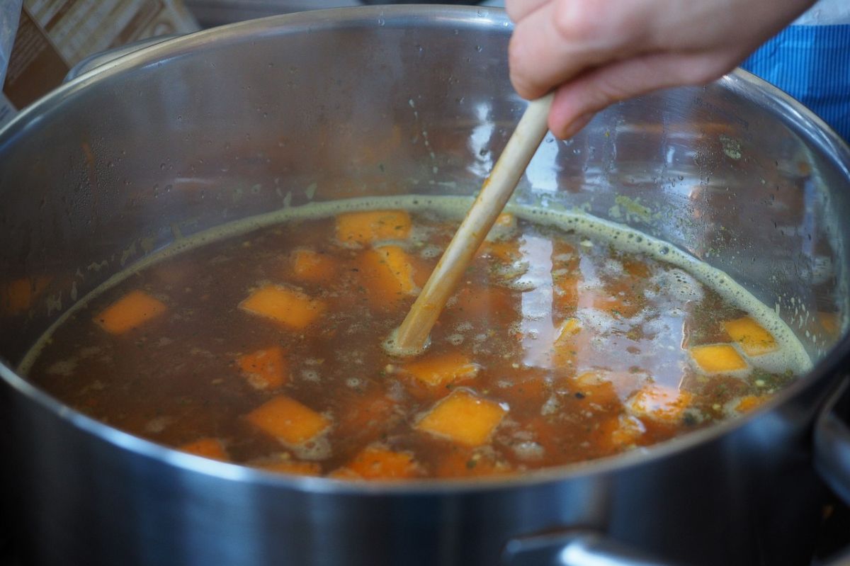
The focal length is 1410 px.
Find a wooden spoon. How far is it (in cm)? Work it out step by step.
Location: (471, 231)
Edges: (399, 353), (550, 93)
Apparent span = sqrt((550 - 399)**2 + (353 - 93)**2) = 301 px
True span ~ 11.5 cm
Distance = focal length * true span / apparent span = 1410 * 11.5 / 301 = 53.9 cm
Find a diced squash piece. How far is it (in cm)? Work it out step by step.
Location: (462, 418)
Edges: (416, 424), (504, 416)
Apparent span = sqrt((504 - 416)**2 + (424 - 416)**2) = 88 px
True span ~ 3.4 cm
Distance = focal length * true span / apparent span = 1410 * 3.4 / 88 = 54.5 cm
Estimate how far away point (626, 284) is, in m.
0.641
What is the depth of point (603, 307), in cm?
62.3
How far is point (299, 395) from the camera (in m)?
0.564
